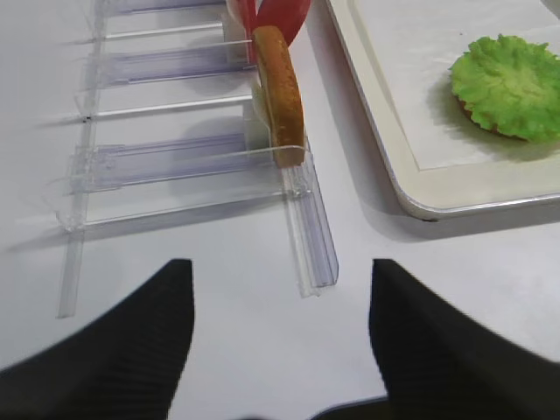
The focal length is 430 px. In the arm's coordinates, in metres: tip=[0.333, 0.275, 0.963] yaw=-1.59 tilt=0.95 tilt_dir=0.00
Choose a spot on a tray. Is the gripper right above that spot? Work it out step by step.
Tray: at (404, 172)
Where the gripper would land: (287, 384)
Offset right in the picture ≈ 0.090 m
Offset up in the picture ≈ 0.144 m
Picture right, in the arm's axes = (cos(yaw), sin(yaw)) = (cos(-1.59), sin(-1.59)) = (-0.019, -1.000)
Picture up, in the arm's axes = (-sin(yaw), cos(yaw)) = (1.000, -0.019)
Move = offset right × picture right + offset up × picture up = 0.090 × (-0.019, -1.000) + 0.144 × (1.000, -0.019) = (0.142, -0.093) m
New position = tip + move = (0.333, 0.275) + (0.142, -0.093) = (0.475, 0.182) m
Distance to move = √(0.142² + (-0.093)²) = 0.170 m
Lined up (within 0.02 m)? 0.170 ≥ 0.02, so no
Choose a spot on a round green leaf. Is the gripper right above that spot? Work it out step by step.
Round green leaf: at (512, 87)
Where the gripper would land: (287, 384)
Offset right in the picture ≈ 0.187 m
Offset up in the picture ≈ 0.219 m
Picture right, in the arm's axes = (cos(yaw), sin(yaw)) = (cos(-1.59), sin(-1.59)) = (-0.019, -1.000)
Picture up, in the arm's axes = (-sin(yaw), cos(yaw)) = (1.000, -0.019)
Move = offset right × picture right + offset up × picture up = 0.187 × (-0.019, -1.000) + 0.219 × (1.000, -0.019) = (0.215, -0.191) m
New position = tip + move = (0.333, 0.275) + (0.215, -0.191) = (0.548, 0.084) m
Distance to move = √(0.215² + (-0.191)²) = 0.288 m
Lined up (within 0.02 m)? 0.288 ≥ 0.02, so no
